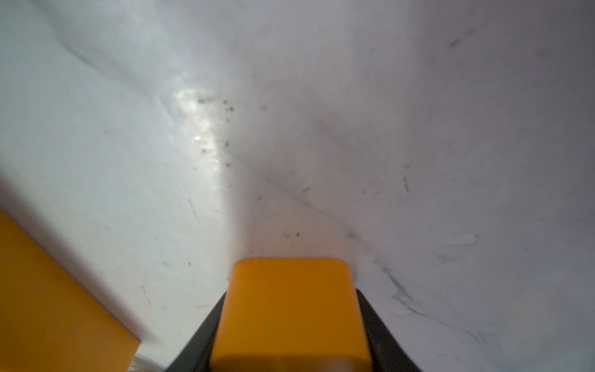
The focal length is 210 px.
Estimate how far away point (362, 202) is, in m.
0.065
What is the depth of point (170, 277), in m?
0.091
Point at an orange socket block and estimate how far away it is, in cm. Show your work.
Location: (290, 316)
Edge pixels: (221, 315), (361, 315)
Span in the image = 361 - 221 = 140 px
Physical span ≈ 4.6 cm
Distance = focal length * physical span / span in the image = 210 * 4.6 / 140 = 6.9 cm
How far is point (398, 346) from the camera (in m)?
0.065
